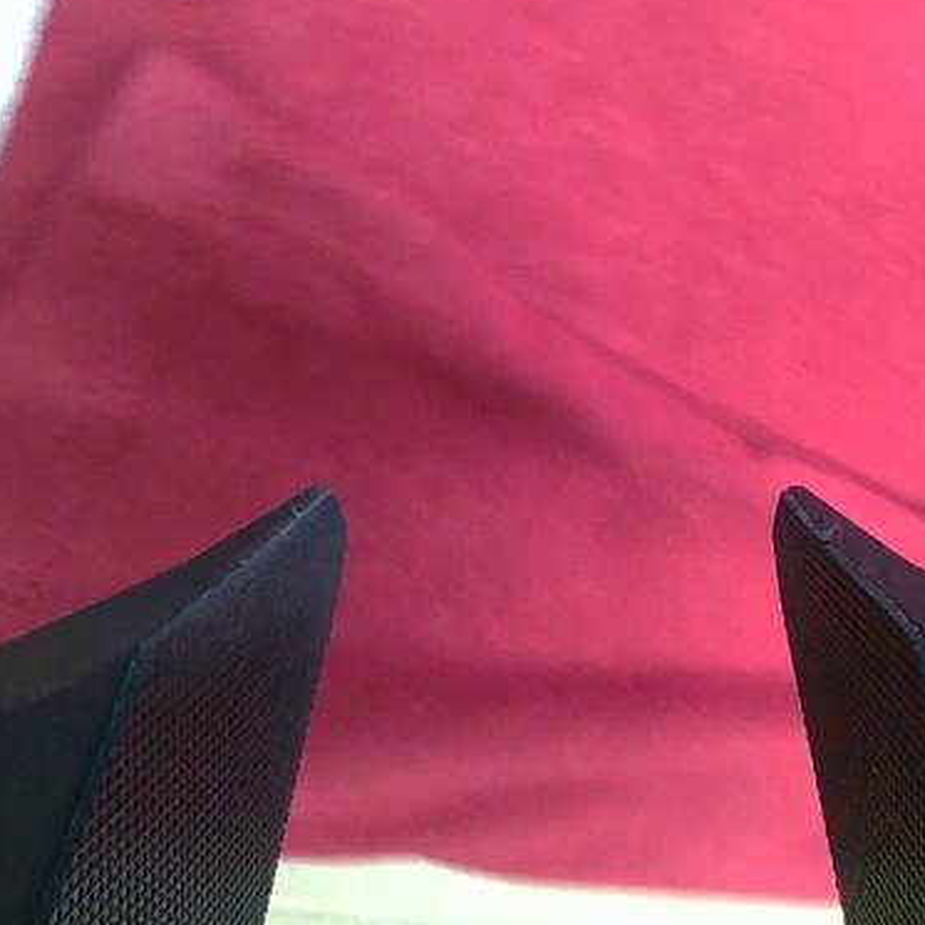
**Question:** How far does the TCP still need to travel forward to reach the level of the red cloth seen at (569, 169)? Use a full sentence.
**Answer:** Only counting the approach direction, the red cloth seen at (569, 169) is forward of the fingertip plane by 7.4 centimeters.

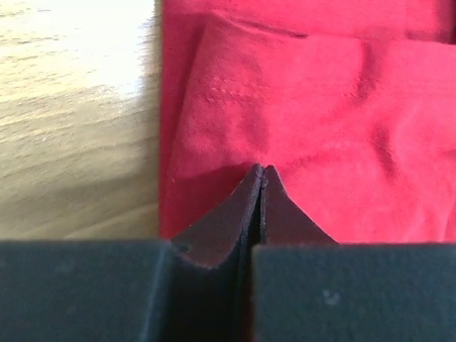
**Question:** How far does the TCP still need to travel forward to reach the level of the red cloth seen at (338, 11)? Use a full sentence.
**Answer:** Only counting the approach direction, the red cloth seen at (338, 11) is forward of the fingertip plane by 6.6 centimeters.

